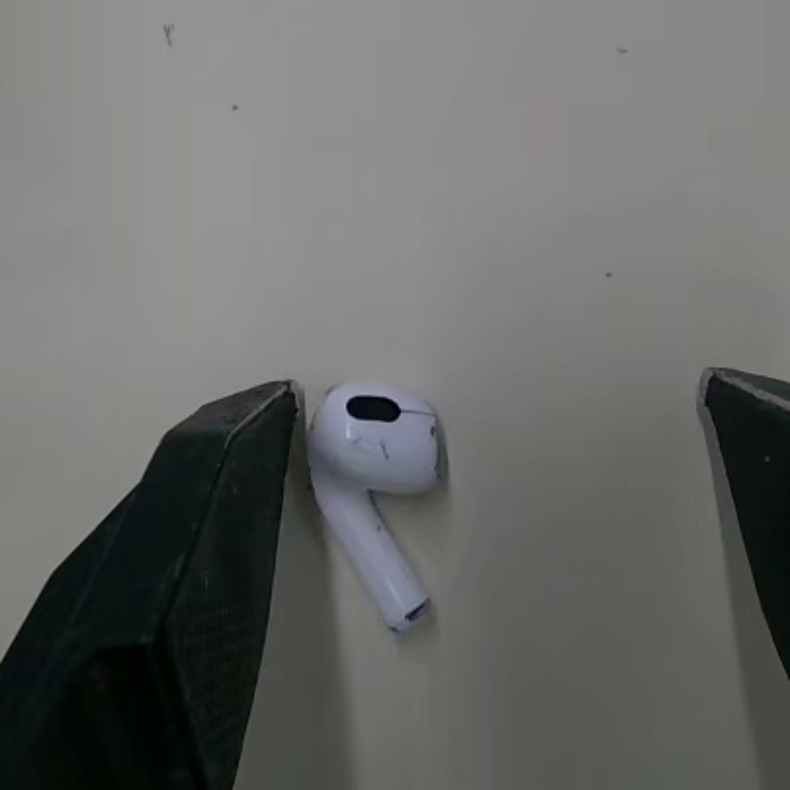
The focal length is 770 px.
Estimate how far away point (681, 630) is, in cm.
10.0
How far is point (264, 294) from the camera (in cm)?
10.7
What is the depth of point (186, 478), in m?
0.07
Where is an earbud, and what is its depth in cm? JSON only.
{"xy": [372, 433], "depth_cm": 9.5}
